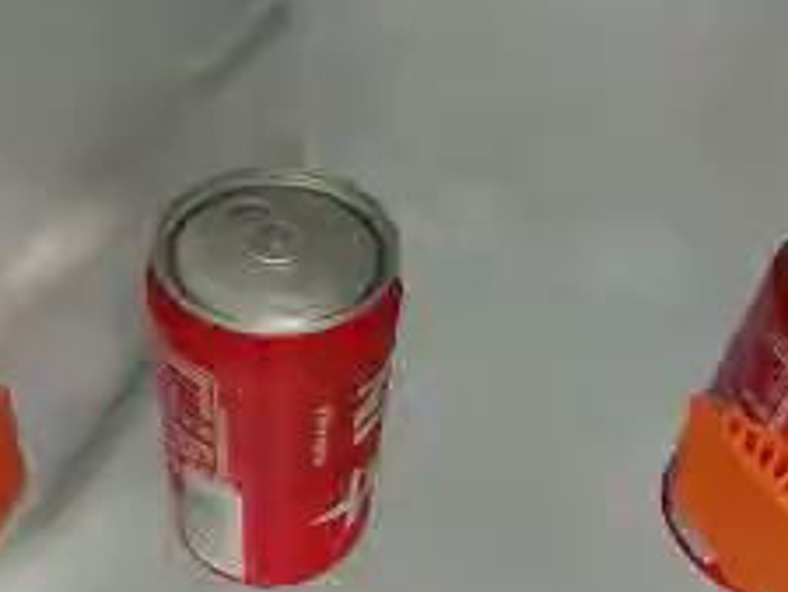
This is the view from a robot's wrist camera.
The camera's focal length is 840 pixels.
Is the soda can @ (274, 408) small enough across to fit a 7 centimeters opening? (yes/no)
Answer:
Yes.
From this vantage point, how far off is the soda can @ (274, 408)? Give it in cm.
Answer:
Approximately 17.7 centimeters.
